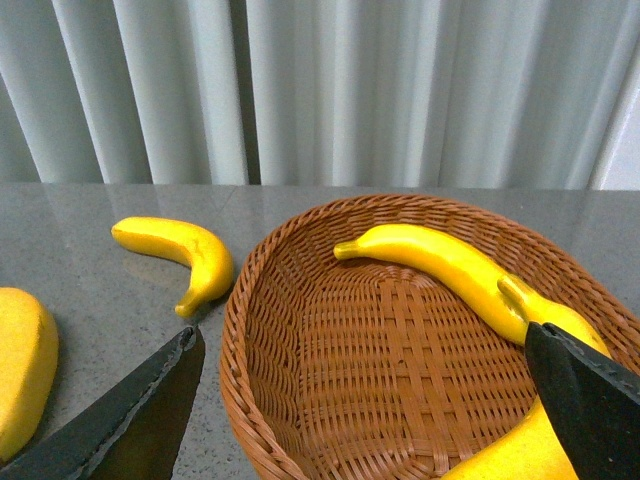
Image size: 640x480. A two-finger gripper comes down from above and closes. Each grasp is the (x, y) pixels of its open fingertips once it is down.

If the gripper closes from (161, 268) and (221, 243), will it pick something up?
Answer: Yes

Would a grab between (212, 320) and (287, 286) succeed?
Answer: No

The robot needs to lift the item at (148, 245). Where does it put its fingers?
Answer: [[169, 273], [236, 251]]

